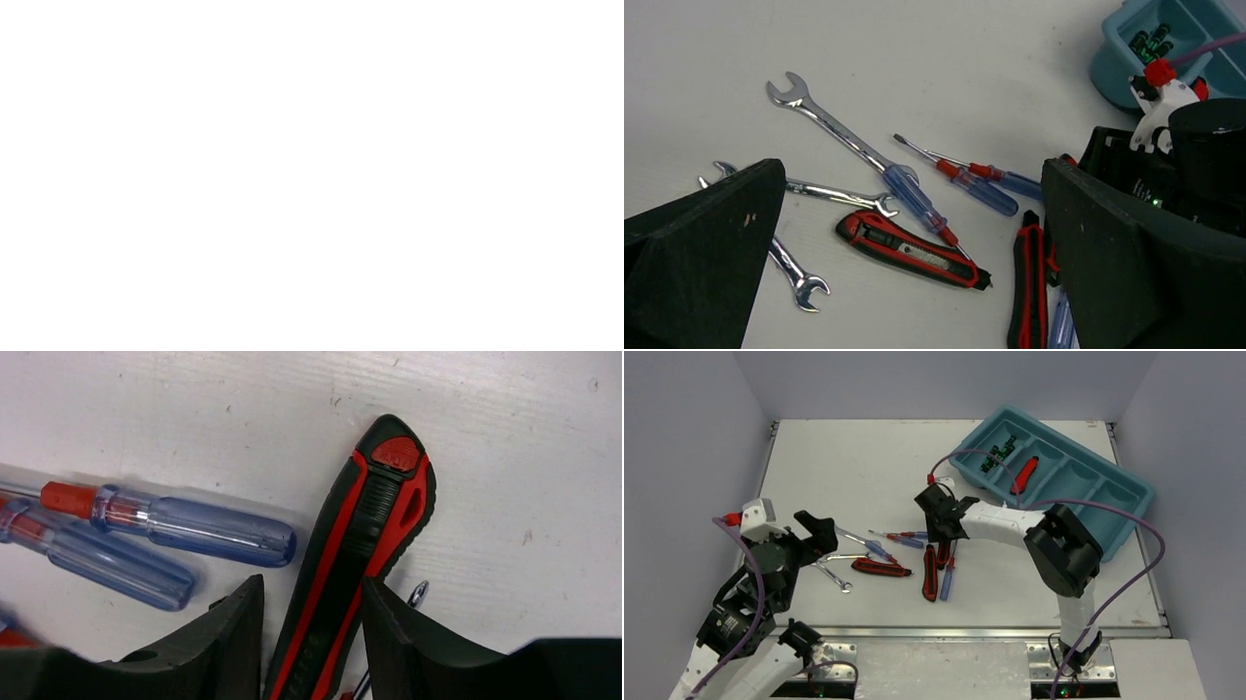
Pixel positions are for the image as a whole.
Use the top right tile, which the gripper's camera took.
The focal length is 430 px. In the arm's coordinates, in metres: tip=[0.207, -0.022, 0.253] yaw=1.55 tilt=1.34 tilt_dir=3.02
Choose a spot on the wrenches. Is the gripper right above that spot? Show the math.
Wrenches: pixel (832, 121)
Where the gripper would land: (809, 259)
Offset right in the picture ≈ 0.009 m
Offset up in the picture ≈ 0.136 m
Picture right, in the arm's axes = (cos(yaw), sin(yaw)) = (cos(1.55), sin(1.55)) = (0.021, 1.000)
Picture up, in the arm's axes = (-sin(yaw), cos(yaw)) = (-1.000, 0.021)
Move = offset right × picture right + offset up × picture up = 0.009 × (0.021, 1.000) + 0.136 × (-1.000, 0.021) = (-0.136, 0.012) m
Target = tip + move = (0.207, -0.022) + (-0.136, 0.012) = (0.071, -0.010) m
Length of the move = √((-0.136)² + 0.012²) = 0.137 m
Lined up (within 0.02 m)? 0.137 ≥ 0.02, so no
